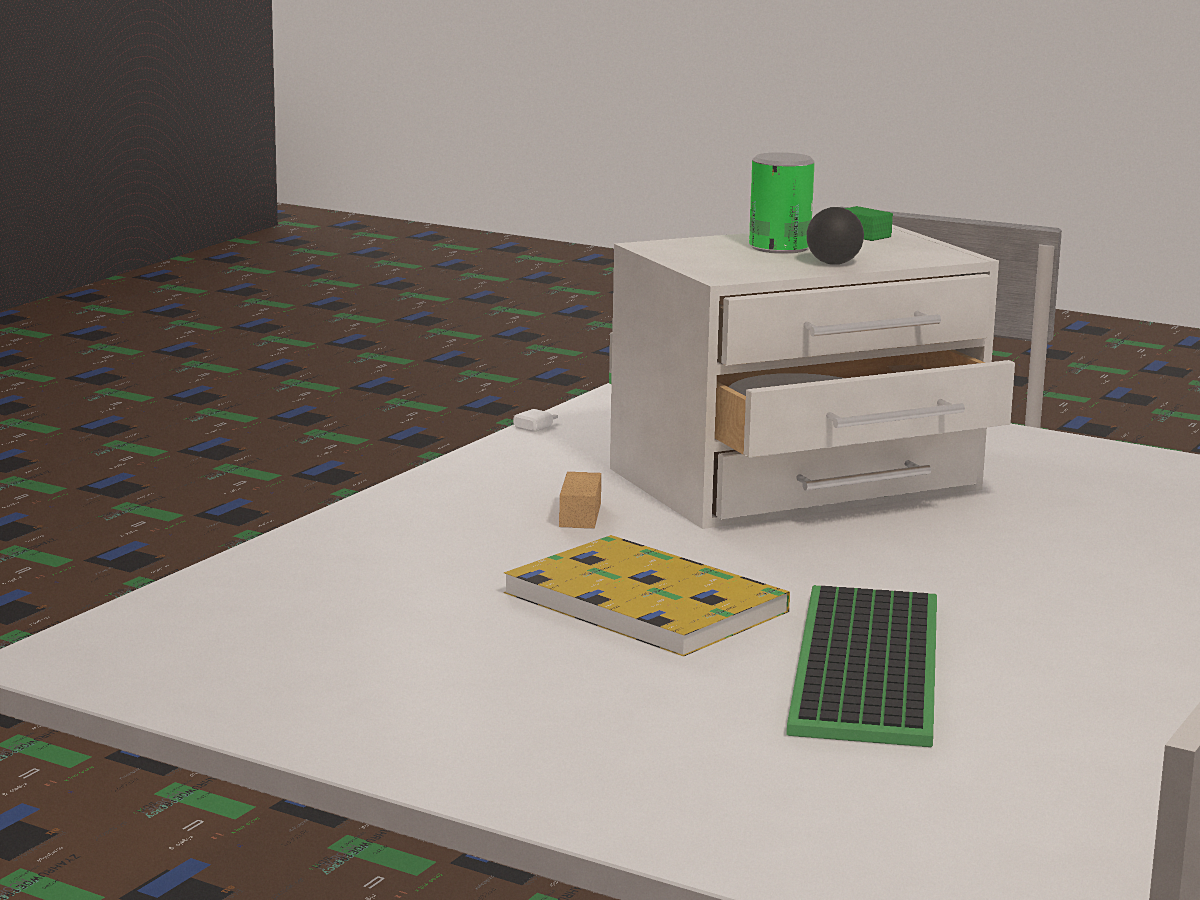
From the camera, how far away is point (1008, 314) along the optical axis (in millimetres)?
3965

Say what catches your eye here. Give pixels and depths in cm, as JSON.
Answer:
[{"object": "plug", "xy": [533, 420], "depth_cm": 285.1}, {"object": "ball", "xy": [835, 235], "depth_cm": 249.8}]

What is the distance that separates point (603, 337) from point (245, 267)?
1505 mm

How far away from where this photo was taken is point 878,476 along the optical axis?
252.6 centimetres

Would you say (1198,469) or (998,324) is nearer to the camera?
(1198,469)

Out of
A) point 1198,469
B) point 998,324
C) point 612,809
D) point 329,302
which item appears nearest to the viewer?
point 612,809

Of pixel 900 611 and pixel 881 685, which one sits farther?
pixel 900 611

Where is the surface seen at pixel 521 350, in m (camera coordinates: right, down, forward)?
(-0.230, -0.292, 6.393)

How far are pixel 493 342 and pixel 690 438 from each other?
13.164ft

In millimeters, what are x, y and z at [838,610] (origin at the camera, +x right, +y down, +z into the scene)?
(242, 163, 2211)

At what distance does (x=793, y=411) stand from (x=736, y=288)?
0.496 ft

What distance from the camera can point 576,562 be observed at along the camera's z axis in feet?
7.597

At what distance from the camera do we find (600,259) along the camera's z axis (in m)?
7.629

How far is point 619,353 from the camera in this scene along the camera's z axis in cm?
264.8

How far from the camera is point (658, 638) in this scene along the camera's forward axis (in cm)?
215.2

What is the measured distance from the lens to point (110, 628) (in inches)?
85.65

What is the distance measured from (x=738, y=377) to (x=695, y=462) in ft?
0.711

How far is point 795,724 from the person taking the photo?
6.406 feet
